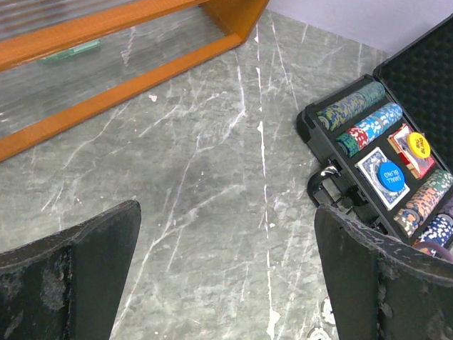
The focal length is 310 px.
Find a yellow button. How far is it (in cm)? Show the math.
Pixel: (416, 140)
Endpoints: (410, 134), (427, 156)
Span in the image = √((427 − 410)² + (156 − 134)²) = 28 px
Physical span ≈ 5.0 cm
Distance = focal length × physical span / span in the image = 310 × 5.0 / 28 = 55.4 cm
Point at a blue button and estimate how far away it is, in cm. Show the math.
Pixel: (391, 177)
Endpoints: (380, 166), (402, 188)
Span in the image = √((402 − 380)² + (188 − 166)²) = 31 px
Physical span ≈ 4.9 cm
Distance = focal length × physical span / span in the image = 310 × 4.9 / 31 = 49.0 cm
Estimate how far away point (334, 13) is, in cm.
65.4
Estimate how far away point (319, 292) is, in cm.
45.1
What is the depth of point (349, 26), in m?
0.683
